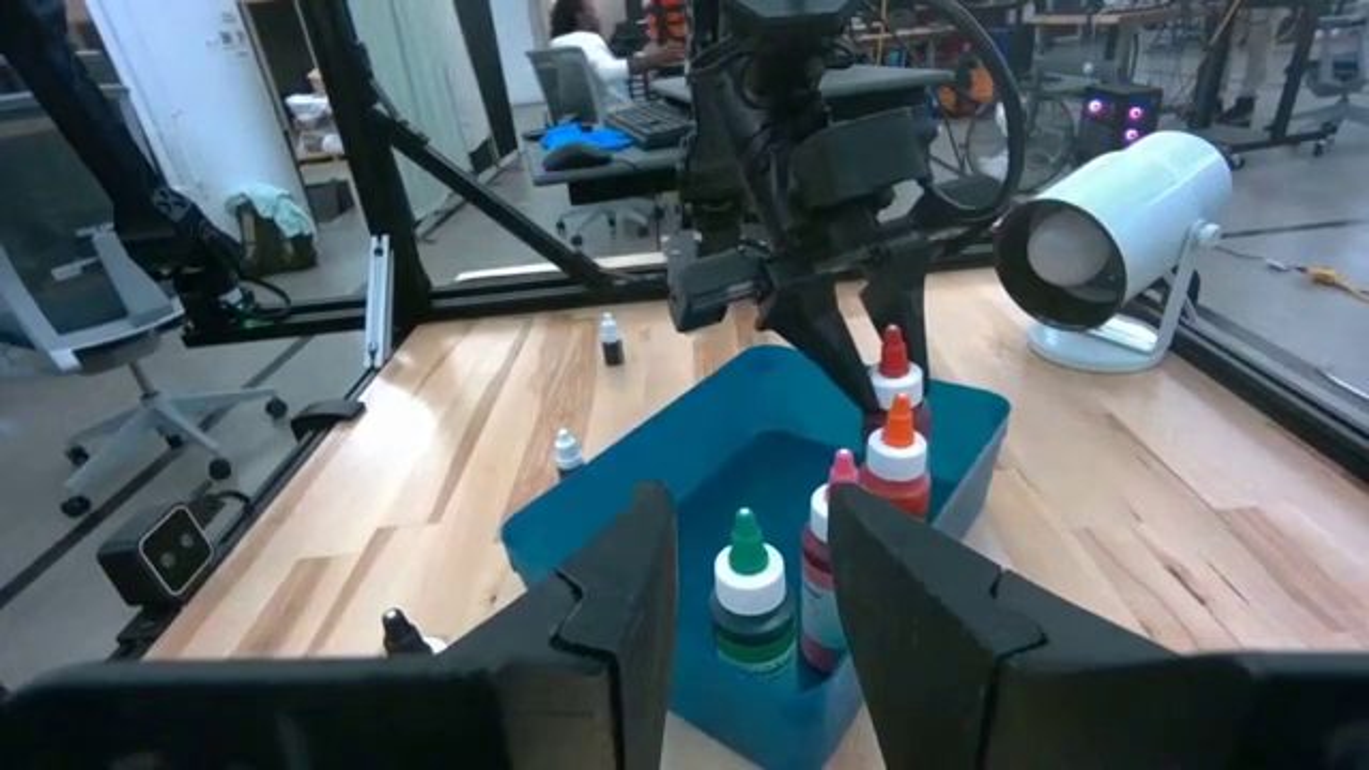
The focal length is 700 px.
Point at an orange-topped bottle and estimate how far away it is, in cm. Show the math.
Location: (895, 478)
Endpoints: (867, 456), (927, 456)
Apparent span = 927 − 867 = 60 px
True span ≈ 2.7 cm
Depth = focal length × true span ÷ apparent span = 700 × 2.7 ÷ 60 = 31.5 cm
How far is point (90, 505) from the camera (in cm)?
214.1
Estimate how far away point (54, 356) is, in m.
1.896
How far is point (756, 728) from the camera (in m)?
0.279
